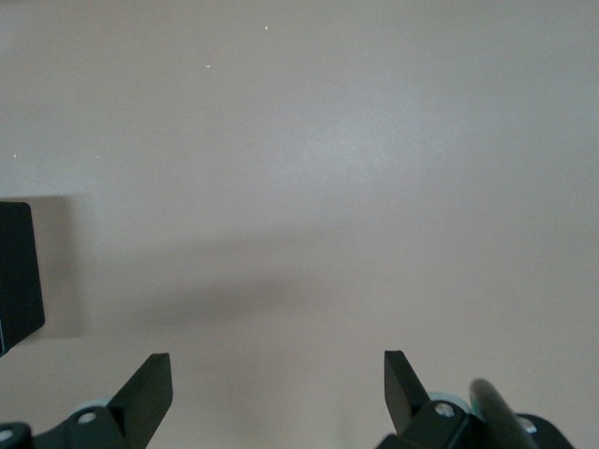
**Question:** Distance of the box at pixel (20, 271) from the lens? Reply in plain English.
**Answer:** Relative to the camera, the box at pixel (20, 271) sits at a depth of 573 mm.

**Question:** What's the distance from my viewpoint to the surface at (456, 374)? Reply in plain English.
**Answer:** Judging by eye, the surface at (456, 374) is 651 mm from the camera.

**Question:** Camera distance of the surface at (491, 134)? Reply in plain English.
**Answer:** In this image, the depth of the surface at (491, 134) is roughly 602 mm.

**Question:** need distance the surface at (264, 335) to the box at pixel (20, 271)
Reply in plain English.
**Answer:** The real-world distance between the surface at (264, 335) and the box at pixel (20, 271) is approximately 408 mm.

